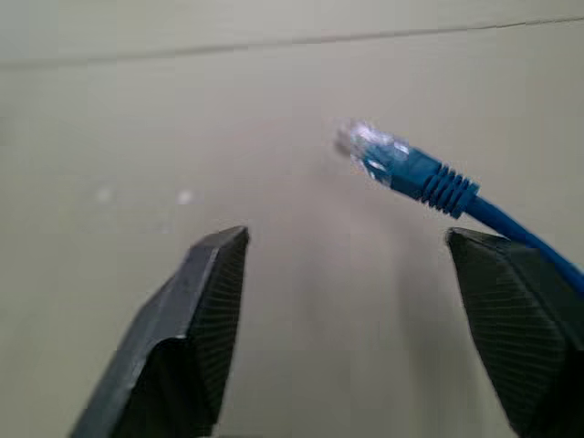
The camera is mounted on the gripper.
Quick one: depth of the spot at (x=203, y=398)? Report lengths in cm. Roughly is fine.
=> 6 centimetres
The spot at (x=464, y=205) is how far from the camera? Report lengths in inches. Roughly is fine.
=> 4 inches
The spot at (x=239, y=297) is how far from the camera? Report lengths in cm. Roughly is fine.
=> 9 centimetres
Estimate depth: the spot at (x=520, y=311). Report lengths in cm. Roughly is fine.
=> 7 centimetres
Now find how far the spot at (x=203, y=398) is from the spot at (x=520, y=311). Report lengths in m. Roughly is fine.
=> 0.06 metres
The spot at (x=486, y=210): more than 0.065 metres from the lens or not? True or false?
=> true
